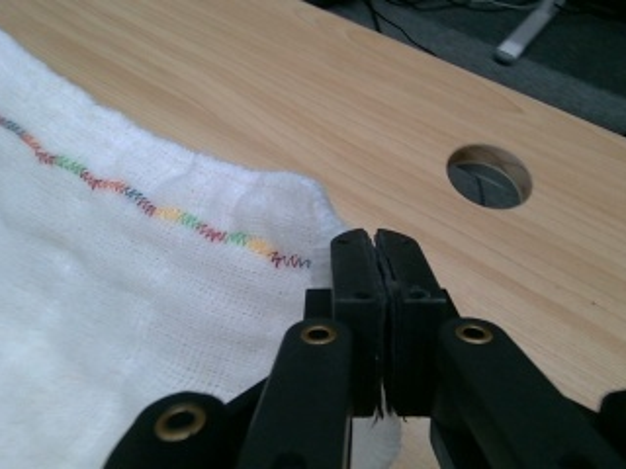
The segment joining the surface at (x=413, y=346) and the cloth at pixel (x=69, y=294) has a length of 152 millimetres.
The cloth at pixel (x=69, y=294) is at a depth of 175 millimetres.
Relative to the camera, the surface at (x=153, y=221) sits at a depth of 160 millimetres.
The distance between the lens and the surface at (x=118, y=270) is 166 millimetres.
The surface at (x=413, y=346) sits 76 millimetres from the camera.
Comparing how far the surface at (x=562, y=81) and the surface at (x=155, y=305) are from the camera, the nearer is the surface at (x=155, y=305).
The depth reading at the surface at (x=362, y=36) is 313 millimetres.
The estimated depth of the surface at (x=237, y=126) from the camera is 254 millimetres.
